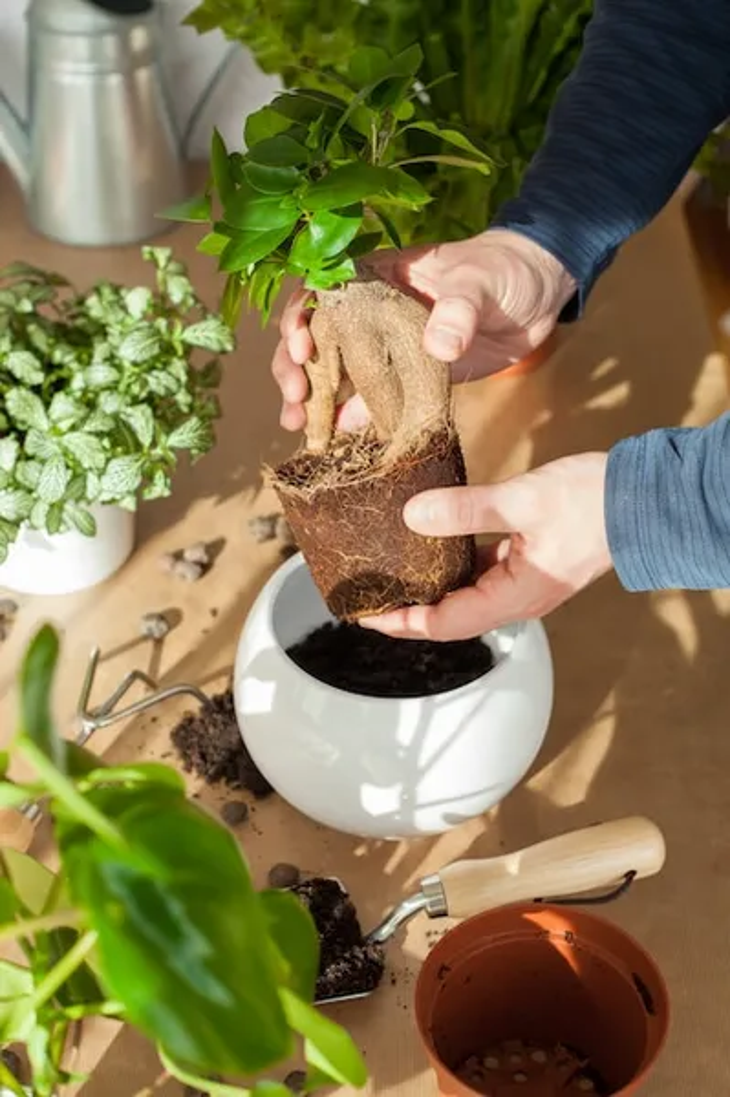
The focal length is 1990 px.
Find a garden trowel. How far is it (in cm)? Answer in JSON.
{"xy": [533, 878], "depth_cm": 101.9}
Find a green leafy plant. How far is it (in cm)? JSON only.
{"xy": [355, 320], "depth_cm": 106.0}
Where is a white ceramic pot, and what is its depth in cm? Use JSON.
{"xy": [385, 735], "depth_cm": 106.8}
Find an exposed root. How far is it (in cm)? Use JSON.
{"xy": [375, 366], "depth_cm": 107.1}
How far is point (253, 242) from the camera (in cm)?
98.1
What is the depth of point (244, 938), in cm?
71.0
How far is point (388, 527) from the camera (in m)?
1.094
